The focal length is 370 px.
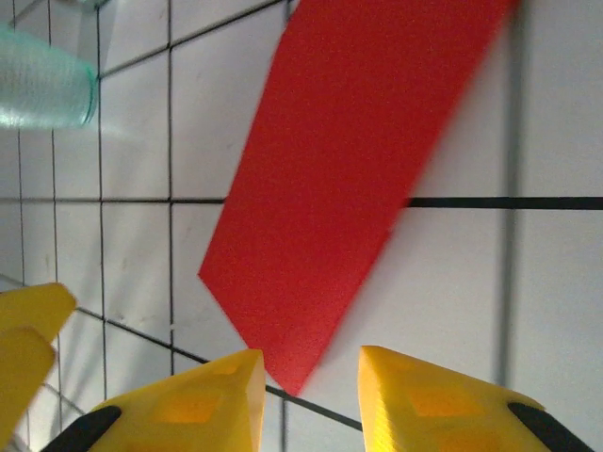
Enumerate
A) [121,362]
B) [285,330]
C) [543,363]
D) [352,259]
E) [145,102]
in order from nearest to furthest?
[543,363], [352,259], [285,330], [145,102], [121,362]

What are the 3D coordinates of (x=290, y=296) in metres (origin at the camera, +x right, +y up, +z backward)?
(-0.005, -0.033, -0.187)

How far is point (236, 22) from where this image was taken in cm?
20.2

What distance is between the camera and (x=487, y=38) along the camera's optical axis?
12.7cm

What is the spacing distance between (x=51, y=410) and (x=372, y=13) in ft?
1.59

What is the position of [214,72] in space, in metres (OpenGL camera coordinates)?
(-0.050, 0.092, -0.215)

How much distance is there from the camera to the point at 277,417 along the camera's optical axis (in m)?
0.20

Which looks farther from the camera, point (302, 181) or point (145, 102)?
point (145, 102)

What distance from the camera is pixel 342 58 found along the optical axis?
16.2cm

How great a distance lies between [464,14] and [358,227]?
8.8cm

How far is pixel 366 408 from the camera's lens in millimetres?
81

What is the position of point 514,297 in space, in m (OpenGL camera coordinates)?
(0.073, -0.023, -0.126)

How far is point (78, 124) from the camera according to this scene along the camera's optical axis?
311mm

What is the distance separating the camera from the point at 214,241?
221 millimetres

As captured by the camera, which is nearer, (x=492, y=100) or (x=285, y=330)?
(x=492, y=100)

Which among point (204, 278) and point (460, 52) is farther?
point (204, 278)

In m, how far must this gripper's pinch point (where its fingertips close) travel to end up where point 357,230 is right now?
0.08

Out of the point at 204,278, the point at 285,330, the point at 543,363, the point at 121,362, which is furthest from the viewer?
the point at 121,362

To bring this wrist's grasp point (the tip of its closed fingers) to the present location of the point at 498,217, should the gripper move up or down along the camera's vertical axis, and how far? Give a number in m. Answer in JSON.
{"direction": "up", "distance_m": 0.039}

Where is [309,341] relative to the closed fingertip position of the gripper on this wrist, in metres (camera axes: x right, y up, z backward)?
(0.002, -0.019, -0.087)

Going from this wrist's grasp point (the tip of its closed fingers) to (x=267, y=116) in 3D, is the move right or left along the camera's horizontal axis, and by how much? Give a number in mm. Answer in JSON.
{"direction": "left", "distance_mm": 20}

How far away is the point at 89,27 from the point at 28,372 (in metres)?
0.31

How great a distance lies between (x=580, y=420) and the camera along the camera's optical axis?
116 millimetres

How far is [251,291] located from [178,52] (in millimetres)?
158

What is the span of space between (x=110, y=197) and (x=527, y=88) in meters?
0.29

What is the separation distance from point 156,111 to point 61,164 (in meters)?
0.17

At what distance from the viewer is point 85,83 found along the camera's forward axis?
0.30 meters
